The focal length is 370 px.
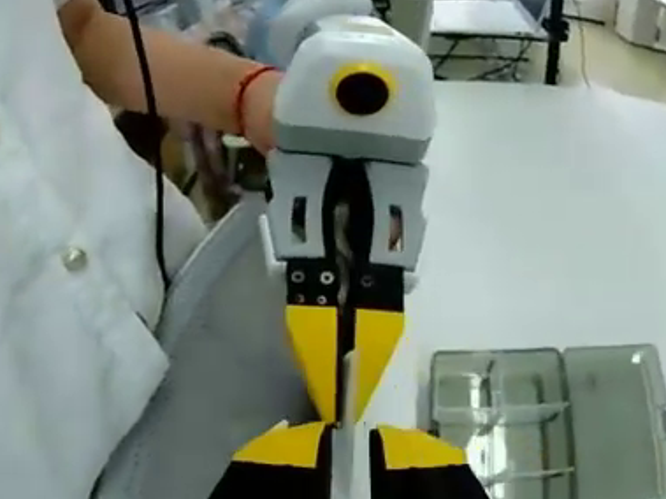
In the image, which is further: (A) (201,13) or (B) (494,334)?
(A) (201,13)

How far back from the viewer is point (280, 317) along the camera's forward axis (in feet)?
1.077

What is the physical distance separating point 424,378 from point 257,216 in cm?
20.9

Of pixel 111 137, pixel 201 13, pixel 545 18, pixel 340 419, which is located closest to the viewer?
pixel 340 419

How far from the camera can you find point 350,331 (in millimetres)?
158

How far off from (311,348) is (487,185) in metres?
0.418

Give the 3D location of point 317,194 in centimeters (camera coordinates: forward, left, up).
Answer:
(17.4, 0.8, 2.6)

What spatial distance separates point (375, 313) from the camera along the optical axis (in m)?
0.153

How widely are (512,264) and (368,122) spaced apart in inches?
11.89

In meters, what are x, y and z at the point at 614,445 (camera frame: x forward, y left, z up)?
(0.213, -0.236, -0.164)

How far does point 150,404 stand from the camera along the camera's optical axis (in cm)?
21.4

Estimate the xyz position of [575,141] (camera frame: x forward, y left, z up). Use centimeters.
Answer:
(51.7, -40.9, 18.9)

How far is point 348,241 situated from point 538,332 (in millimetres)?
254

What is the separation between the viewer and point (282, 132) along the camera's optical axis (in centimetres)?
17.1

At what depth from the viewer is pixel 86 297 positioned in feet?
0.520

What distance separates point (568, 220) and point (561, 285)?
4.32 inches

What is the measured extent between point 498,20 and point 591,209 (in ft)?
1.847

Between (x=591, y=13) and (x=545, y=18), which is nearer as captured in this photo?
(x=545, y=18)

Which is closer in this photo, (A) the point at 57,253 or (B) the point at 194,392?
(A) the point at 57,253

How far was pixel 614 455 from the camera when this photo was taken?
8.17 inches

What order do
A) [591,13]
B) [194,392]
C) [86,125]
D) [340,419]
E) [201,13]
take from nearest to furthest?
[340,419], [86,125], [194,392], [201,13], [591,13]

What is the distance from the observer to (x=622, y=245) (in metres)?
0.367

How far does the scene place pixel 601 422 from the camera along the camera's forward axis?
9.02 inches
